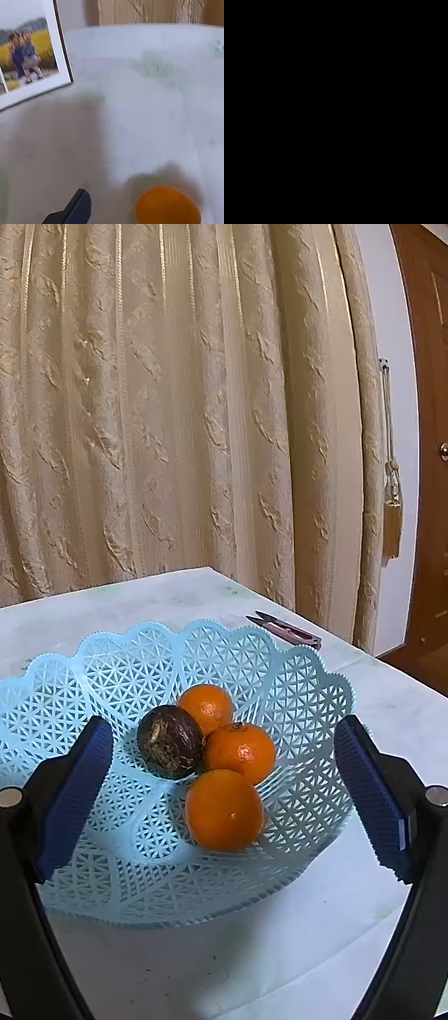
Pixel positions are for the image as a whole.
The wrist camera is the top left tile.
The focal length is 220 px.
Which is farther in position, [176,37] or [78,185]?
[176,37]

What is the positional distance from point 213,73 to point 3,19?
267 millimetres

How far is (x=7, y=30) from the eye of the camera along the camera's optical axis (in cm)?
21.9

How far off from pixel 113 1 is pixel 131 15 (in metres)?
0.065

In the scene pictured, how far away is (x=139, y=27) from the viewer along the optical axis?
31.3 centimetres

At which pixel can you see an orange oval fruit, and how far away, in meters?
(168, 214), 0.119 meters

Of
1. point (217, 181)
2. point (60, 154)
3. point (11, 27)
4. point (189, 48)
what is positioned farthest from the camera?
point (189, 48)

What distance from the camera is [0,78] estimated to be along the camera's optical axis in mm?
238

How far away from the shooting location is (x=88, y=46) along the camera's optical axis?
1.026 feet

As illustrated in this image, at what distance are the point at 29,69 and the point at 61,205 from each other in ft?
0.525

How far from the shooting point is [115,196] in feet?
0.533

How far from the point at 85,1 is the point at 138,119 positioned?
494 millimetres

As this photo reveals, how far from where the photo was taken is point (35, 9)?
0.220 meters

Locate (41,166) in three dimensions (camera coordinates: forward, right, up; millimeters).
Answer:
(190, -67, -48)

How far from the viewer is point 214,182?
0.514ft

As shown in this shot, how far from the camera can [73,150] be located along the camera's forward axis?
19.9cm

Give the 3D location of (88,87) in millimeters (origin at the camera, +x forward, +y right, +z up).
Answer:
(261, -28, 29)

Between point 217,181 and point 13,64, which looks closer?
point 217,181
